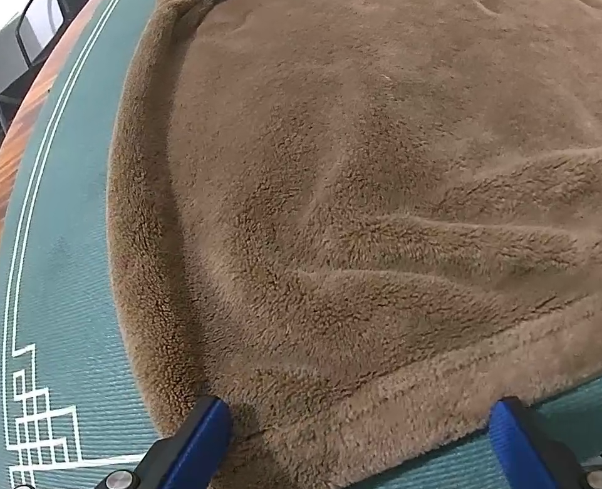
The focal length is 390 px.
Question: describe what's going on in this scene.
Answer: a soft brown piece of fabric is spread out with some wrinkles and folded edges on a green surface with white line patterns. two blue-tipped gripper fingers reach in from the bottom of the view, and a wooden edge shows at the upper left.

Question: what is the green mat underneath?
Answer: a brown fuzzy cloth

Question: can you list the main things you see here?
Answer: brown fleecy fabric, green mat, wooden edge, two blue and black gripper fingers

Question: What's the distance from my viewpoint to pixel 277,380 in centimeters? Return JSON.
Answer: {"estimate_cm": 11.8}

